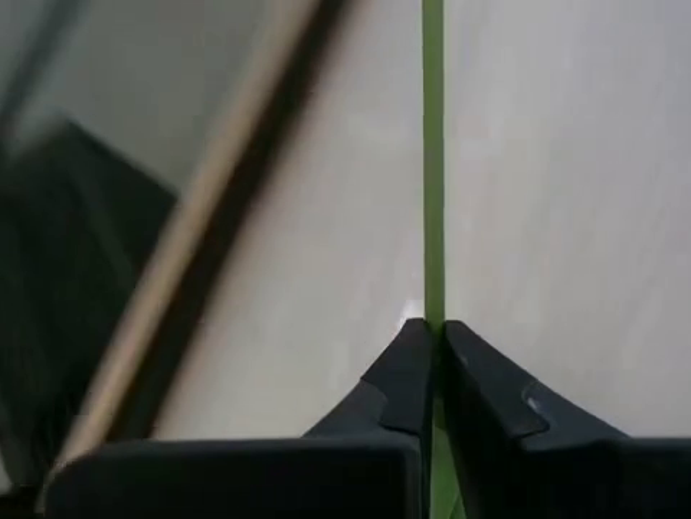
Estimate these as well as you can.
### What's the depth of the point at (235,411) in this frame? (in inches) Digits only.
10.0

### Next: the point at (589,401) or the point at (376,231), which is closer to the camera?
point at (589,401)

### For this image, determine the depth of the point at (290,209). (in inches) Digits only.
10.8

